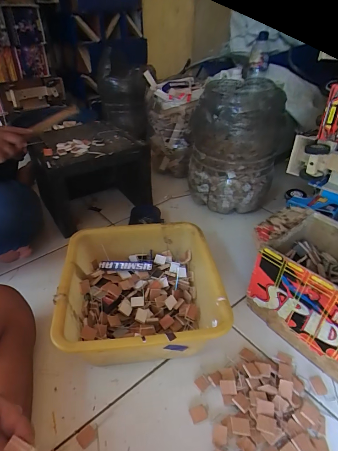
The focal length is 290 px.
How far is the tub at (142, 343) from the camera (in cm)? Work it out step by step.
Endpoints: (52, 315), (233, 314)
Real size ≈ 33.5 cm
Apparent size = √((233 − 52)² + (315 − 314)²) = 181 px
Distance = focal length × real size ÷ apparent size = 290 × 33.5 ÷ 181 = 53.7 cm
